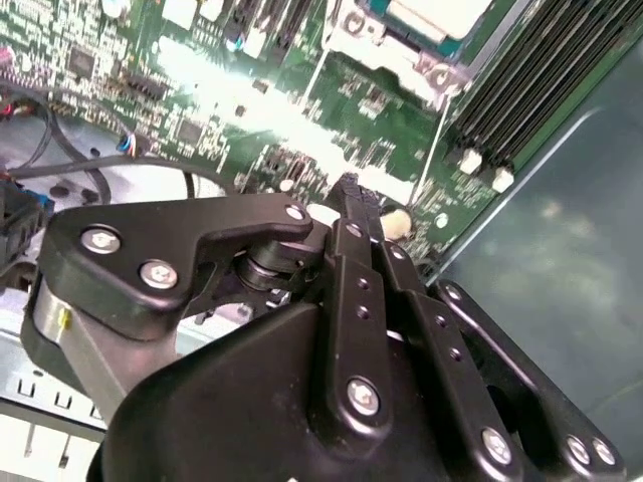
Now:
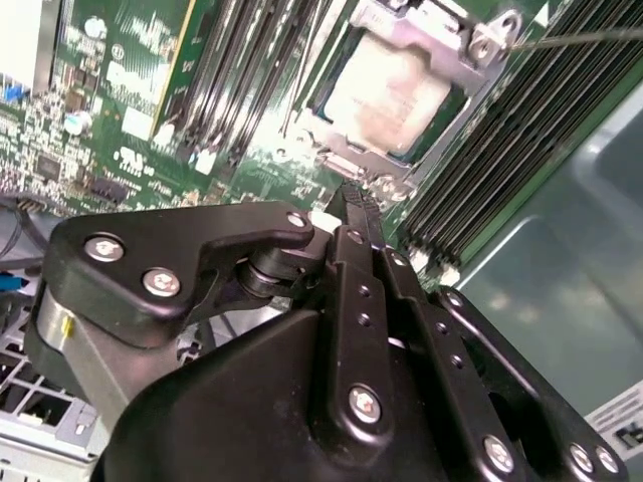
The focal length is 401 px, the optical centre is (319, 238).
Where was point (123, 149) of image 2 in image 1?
[162, 39]
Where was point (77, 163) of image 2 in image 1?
[113, 57]
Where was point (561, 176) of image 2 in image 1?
[626, 64]
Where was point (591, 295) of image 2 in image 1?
out of view
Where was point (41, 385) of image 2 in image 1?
hidden
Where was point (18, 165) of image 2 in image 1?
[49, 60]
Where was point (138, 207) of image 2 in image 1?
[174, 109]
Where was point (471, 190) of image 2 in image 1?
[528, 84]
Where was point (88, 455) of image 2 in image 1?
hidden
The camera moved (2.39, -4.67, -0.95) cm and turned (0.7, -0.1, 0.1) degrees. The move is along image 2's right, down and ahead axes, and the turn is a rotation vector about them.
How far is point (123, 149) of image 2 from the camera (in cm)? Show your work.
Match in image 1: (162, 39)
Lens distortion: small
With the camera's turn undone = (162, 39) rotated by (-0.7, 0.1, -0.1) degrees = (163, 45)
Parallax in y = 45 - 149 = -104 px
Pixels from centre = 45 - 238 = -193 px
Depth = (focal length * move down - pixels from centre * move ahead) / parallax = (401 * (-4.67) - (-193) * (-0.95)) / (-104) = (-1872.67 - 183.35) / (-104) = -2056.02 / (-104) = 19.8 cm
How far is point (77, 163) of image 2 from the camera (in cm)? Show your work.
Match in image 1: (113, 57)
Lens distortion: small
With the camera's turn undone = (113, 57) rotated by (-0.7, 0.1, -0.1) degrees = (115, 63)
Parallax in y = 63 - 163 = -100 px
Pixels from centre = 63 - 238 = -175 px
Depth = (focal length * move down - pixels from centre * move ahead) / parallax = (401 * (-4.67) - (-175) * (-0.95)) / (-100) = (-1872.67 - 166.25) / (-100) = -2038.92 / (-100) = 20.4 cm
